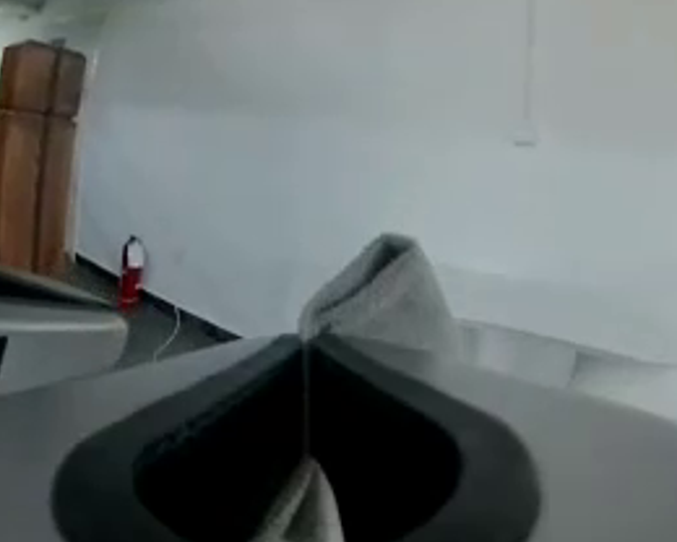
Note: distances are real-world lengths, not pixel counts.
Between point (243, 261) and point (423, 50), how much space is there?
1.414 metres

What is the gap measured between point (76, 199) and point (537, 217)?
3.158 m

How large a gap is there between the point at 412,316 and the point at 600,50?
67.48 inches

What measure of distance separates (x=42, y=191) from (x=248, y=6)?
5.667 ft

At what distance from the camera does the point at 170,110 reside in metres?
2.190

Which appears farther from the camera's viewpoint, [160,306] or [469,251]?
[160,306]

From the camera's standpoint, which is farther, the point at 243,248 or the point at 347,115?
the point at 243,248

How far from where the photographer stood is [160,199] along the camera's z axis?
2340 mm

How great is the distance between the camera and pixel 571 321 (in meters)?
1.508

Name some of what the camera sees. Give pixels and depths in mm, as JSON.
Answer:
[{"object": "cloth", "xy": [378, 293], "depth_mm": 125}]

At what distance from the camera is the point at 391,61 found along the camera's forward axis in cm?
158.5

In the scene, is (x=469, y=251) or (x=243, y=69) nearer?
(x=469, y=251)

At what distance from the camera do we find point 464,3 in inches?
55.02

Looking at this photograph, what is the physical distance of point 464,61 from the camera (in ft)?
4.799

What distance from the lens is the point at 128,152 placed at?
241.7 centimetres

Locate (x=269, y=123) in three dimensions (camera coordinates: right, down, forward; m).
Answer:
(-0.356, -0.745, 1.904)

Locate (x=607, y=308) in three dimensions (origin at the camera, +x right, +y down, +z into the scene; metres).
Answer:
(1.034, 0.201, 1.440)

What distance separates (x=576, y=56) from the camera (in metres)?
1.280
